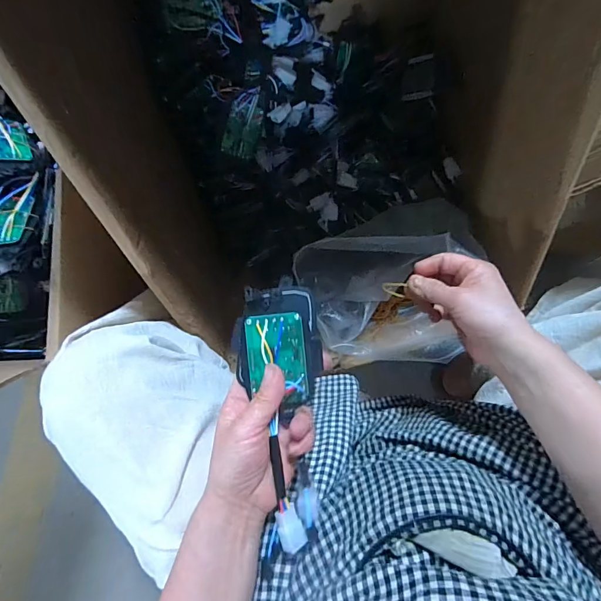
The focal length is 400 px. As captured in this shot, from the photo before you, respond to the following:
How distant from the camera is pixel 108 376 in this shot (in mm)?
344

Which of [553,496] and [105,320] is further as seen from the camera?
[105,320]

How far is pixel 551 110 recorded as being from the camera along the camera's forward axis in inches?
14.82

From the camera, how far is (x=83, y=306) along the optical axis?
1.592 ft

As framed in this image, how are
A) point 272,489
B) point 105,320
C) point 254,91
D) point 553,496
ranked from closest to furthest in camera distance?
point 272,489
point 553,496
point 105,320
point 254,91

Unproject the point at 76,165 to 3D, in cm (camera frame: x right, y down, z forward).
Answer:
(-17.6, -10.6, 31.1)

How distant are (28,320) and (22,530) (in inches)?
25.29

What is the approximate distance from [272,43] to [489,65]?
0.941 feet

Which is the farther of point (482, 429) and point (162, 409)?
point (482, 429)

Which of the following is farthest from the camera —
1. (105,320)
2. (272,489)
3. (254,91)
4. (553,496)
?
(254,91)

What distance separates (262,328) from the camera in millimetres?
336

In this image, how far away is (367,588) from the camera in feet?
0.849

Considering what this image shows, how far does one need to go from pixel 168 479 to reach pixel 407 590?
0.673 feet

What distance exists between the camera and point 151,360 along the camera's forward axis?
0.366m

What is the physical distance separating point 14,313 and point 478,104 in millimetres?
678

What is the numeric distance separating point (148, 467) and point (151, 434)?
0.027 m

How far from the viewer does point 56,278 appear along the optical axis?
1.452 ft

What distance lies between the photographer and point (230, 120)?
0.575m

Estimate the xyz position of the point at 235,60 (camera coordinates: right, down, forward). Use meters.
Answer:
(-0.093, -0.340, 0.562)

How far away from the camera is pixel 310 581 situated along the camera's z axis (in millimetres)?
320

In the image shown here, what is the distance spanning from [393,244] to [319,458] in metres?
0.271

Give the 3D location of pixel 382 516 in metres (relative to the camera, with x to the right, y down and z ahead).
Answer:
(0.064, 0.168, 0.309)
